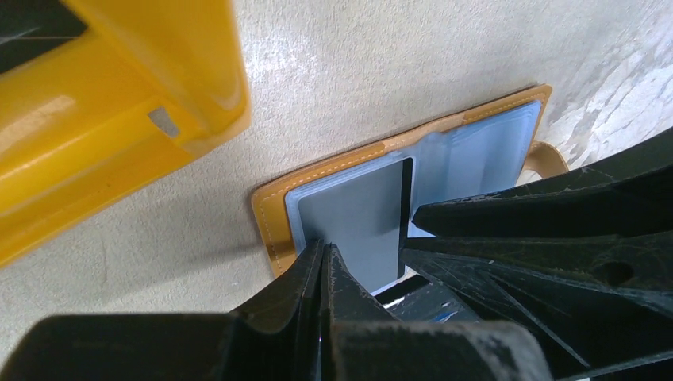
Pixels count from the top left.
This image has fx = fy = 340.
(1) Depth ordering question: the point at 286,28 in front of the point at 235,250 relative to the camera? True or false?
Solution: true
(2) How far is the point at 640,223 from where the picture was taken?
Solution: about 0.119 metres
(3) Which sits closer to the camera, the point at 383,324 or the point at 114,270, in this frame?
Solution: the point at 383,324
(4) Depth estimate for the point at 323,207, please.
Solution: about 0.141 metres
